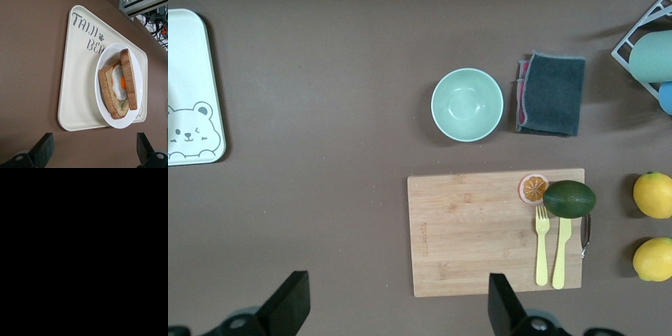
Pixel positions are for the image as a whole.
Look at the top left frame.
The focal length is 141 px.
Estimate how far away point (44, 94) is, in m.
0.24
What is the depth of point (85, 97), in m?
0.31
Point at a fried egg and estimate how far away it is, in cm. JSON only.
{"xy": [118, 82], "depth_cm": 34.8}
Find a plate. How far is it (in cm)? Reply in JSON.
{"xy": [108, 119], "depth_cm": 33.1}
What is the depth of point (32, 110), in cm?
22.4
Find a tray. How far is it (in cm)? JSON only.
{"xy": [78, 84], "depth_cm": 29.8}
